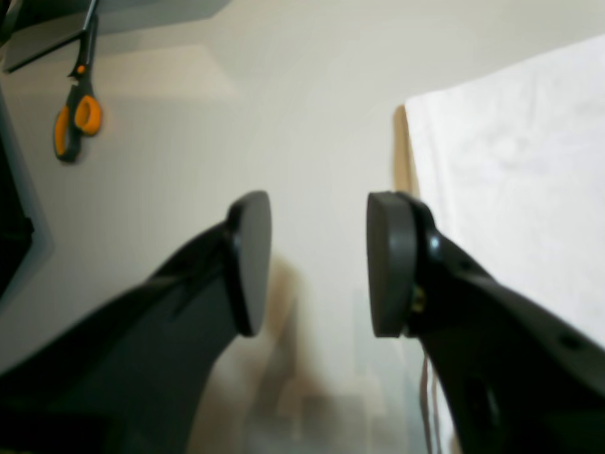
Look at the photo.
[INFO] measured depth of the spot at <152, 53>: 38.2 centimetres
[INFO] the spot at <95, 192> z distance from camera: 37.5 centimetres
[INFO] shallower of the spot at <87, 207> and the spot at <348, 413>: the spot at <348, 413>
